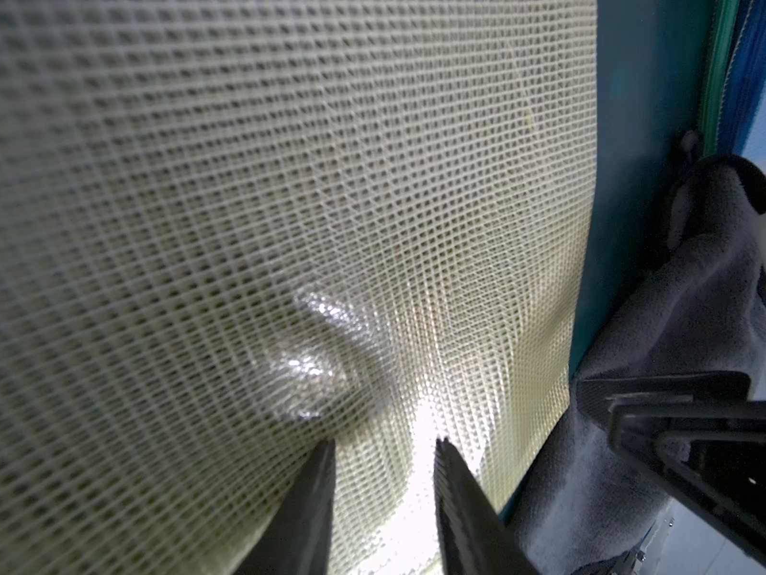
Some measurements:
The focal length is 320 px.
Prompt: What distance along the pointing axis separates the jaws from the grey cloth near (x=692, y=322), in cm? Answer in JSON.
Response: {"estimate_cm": 9.9}

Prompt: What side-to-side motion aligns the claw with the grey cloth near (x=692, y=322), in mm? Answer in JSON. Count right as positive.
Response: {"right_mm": 182}

